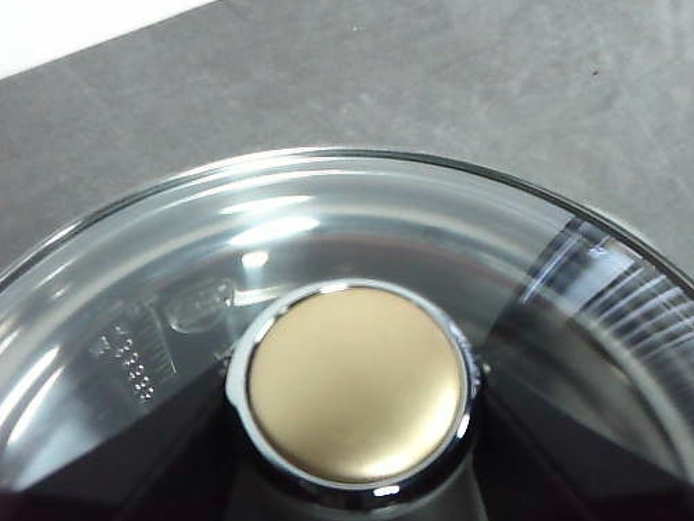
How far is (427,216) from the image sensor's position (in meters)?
0.174

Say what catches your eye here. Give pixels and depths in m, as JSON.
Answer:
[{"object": "lid", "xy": [150, 311], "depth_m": 0.166}, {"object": "grey table", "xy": [455, 75], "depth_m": 0.509}]

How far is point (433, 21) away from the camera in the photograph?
1.833ft

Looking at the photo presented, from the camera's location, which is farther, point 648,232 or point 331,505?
point 648,232

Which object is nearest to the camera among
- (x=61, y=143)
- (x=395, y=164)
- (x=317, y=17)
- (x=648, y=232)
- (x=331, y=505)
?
(x=331, y=505)

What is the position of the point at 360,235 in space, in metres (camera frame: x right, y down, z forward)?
(0.004, -0.007, 0.175)

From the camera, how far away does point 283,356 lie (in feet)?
0.336

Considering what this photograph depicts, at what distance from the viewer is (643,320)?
0.153 metres

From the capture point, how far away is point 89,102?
1.599ft

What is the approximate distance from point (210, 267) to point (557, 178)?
32.6 cm

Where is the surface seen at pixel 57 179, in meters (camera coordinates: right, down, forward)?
(-0.198, -0.055, 0.435)

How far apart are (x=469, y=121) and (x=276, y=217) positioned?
0.332m

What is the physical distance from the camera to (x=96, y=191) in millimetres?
427

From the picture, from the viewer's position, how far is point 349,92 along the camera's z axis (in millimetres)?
496

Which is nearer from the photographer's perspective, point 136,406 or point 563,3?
point 136,406

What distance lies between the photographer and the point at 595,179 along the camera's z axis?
435 mm

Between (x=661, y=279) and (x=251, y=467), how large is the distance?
111 millimetres

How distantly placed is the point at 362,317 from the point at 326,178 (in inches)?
3.21
